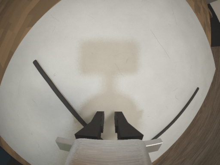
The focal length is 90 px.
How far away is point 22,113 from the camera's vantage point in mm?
89

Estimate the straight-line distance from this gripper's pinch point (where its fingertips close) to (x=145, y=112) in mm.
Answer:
51

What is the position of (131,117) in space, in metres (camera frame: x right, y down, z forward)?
(0.029, 0.046, 0.116)

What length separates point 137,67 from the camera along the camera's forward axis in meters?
0.107

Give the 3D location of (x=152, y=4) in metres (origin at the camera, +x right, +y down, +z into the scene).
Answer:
(0.065, -0.121, 0.098)

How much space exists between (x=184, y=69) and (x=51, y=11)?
0.221 metres

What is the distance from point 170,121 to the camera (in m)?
0.133

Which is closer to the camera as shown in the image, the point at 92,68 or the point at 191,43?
the point at 92,68

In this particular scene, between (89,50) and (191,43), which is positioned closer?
(89,50)

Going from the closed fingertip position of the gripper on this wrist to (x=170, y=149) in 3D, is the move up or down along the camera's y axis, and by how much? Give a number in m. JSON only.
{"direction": "down", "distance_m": 0.355}

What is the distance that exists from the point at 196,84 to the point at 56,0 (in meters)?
0.288

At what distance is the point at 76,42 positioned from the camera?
0.300ft

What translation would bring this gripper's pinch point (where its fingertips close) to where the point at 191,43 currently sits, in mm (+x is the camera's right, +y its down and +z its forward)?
(161, -116, 13)

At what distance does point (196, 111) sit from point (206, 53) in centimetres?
14.8

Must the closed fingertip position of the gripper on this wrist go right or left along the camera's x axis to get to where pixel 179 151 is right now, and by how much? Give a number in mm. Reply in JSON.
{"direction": "right", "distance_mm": 381}

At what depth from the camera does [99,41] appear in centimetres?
9.5

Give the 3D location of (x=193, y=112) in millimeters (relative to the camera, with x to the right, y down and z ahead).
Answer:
(199, 71, 148)

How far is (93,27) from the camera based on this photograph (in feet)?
0.302

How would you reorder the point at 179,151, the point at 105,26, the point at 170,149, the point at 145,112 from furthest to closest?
the point at 170,149
the point at 179,151
the point at 145,112
the point at 105,26

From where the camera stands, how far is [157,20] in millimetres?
103

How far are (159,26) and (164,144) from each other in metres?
0.228

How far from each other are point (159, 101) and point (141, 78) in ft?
0.162

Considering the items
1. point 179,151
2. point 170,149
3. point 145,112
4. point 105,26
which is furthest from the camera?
point 170,149

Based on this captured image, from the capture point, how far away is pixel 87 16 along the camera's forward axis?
88mm

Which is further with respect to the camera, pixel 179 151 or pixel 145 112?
pixel 179 151

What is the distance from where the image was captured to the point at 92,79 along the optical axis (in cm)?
10.1

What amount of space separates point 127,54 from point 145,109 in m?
0.077
